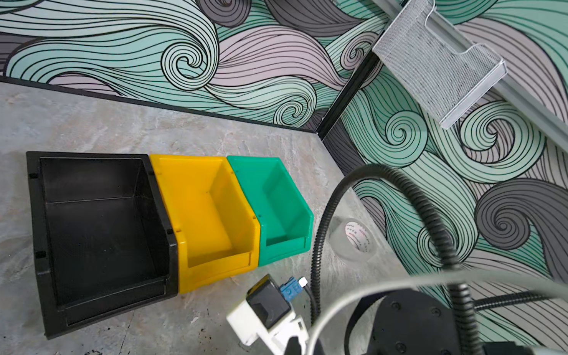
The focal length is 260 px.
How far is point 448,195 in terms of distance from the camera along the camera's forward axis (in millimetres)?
638

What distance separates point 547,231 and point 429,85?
14.93 inches

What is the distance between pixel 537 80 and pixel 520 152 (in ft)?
0.447

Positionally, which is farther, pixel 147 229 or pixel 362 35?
pixel 362 35

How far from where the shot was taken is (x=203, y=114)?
0.689 meters

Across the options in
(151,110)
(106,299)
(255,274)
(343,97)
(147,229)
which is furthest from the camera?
(343,97)

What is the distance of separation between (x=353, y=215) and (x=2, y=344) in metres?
0.629

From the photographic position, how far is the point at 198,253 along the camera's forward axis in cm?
40.1

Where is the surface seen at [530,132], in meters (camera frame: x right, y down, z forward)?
(0.514, -0.087, 0.515)

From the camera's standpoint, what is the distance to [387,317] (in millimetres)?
173

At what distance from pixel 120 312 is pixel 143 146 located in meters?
0.291

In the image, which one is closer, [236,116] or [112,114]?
[112,114]

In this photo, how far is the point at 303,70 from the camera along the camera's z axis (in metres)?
0.745

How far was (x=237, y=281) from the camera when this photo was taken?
405 mm

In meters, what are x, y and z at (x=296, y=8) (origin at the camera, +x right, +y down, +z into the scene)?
(0.029, -0.349, 0.610)

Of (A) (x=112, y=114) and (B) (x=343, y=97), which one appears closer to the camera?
(A) (x=112, y=114)

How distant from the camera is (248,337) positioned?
196mm

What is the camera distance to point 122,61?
53.9 cm

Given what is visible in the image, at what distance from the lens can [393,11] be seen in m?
0.684

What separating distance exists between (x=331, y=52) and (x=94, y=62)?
542mm

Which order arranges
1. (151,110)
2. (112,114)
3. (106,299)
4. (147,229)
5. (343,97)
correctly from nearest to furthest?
(106,299) → (147,229) → (112,114) → (151,110) → (343,97)

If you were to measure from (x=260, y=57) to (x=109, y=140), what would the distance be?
375mm

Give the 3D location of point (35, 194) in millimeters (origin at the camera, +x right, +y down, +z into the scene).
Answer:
(-252, 17, 280)
